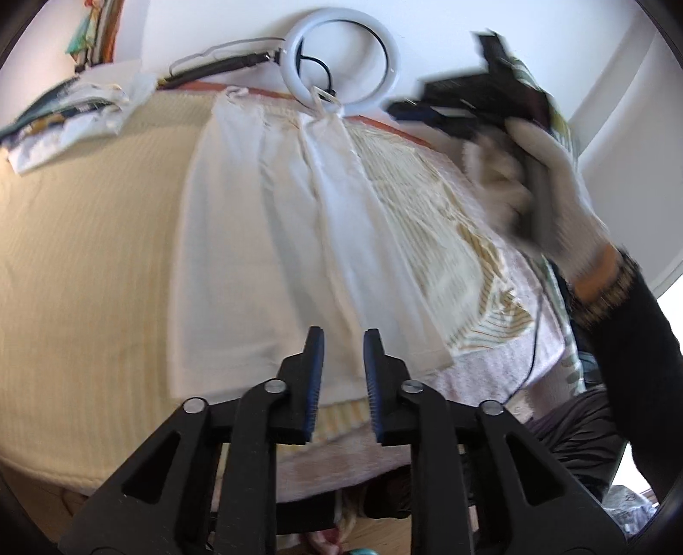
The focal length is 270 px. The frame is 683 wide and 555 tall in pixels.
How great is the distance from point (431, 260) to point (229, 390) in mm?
243

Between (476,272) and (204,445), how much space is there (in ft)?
1.15

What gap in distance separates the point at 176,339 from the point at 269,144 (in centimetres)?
26.4

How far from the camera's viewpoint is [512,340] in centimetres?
27.7

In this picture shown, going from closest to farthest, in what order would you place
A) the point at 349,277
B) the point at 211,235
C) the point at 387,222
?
the point at 211,235 < the point at 349,277 < the point at 387,222

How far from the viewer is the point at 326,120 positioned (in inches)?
14.63

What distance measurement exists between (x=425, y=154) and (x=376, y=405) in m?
0.60

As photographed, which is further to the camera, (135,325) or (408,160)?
(408,160)

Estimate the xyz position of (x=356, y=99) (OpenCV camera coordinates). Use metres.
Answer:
(0.036, -0.423, 0.528)

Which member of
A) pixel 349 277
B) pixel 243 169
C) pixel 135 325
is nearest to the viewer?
pixel 135 325

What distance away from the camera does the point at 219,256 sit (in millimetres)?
184

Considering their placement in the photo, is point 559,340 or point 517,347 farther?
point 559,340

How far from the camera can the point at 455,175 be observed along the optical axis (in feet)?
1.83

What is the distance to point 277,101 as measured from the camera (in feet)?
1.34

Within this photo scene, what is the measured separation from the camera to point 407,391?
0.07 meters

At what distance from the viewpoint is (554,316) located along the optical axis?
390mm

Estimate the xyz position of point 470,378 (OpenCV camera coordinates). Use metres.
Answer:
(0.126, 0.100, 0.223)

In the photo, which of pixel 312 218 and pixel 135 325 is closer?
pixel 135 325

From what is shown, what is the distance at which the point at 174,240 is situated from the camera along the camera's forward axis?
0.18 m

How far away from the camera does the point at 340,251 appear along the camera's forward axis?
237 mm

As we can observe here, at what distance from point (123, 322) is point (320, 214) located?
0.651 ft

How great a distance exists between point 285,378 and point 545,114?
0.24 m

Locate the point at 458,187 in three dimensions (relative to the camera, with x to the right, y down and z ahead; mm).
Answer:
(257, -196, 515)
